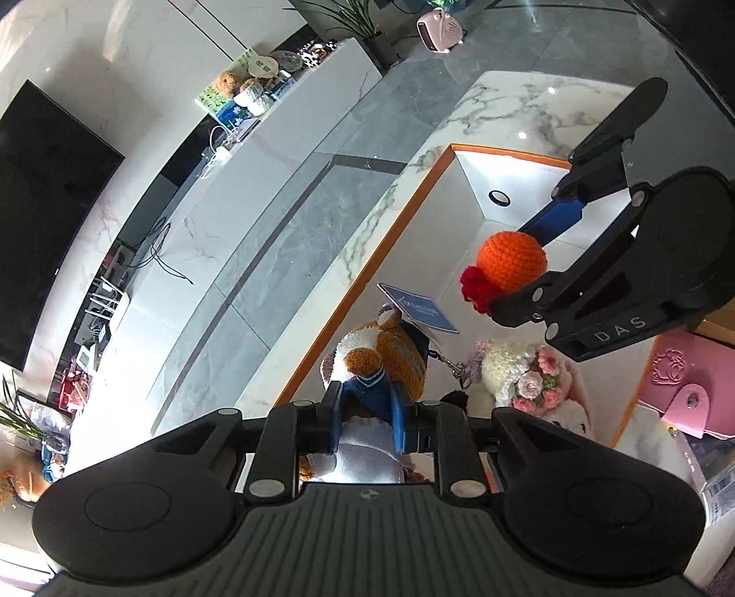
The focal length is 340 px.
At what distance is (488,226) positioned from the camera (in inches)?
13.96

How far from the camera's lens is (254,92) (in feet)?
4.38

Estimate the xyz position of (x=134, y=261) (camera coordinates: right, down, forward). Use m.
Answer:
(-1.204, -0.228, 1.445)

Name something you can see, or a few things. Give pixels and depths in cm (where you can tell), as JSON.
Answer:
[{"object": "blue tag", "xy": [421, 309]}, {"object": "white orange-rimmed box", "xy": [349, 303], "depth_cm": 27.2}, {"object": "marble table", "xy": [528, 101], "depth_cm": 40.9}, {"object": "pink pouch", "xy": [689, 386]}, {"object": "orange ball", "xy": [512, 262], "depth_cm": 14.3}]

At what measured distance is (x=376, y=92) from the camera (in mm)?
1550

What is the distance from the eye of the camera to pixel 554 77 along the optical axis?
15.81 inches

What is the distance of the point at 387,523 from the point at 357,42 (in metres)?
1.99

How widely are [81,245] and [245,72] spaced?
1192 mm

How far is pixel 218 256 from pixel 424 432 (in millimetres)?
1619

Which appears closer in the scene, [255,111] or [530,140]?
[530,140]

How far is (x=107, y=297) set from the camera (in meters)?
1.37

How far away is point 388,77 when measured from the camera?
158.5cm

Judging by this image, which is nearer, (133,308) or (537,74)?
(537,74)

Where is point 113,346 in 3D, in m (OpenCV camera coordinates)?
(-1.223, 0.192, 1.292)

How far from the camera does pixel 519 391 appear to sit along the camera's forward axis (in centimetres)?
19.4

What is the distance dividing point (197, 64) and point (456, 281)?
1716 mm

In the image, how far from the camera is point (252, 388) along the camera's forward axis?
1.442ft

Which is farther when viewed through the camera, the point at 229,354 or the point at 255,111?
the point at 255,111
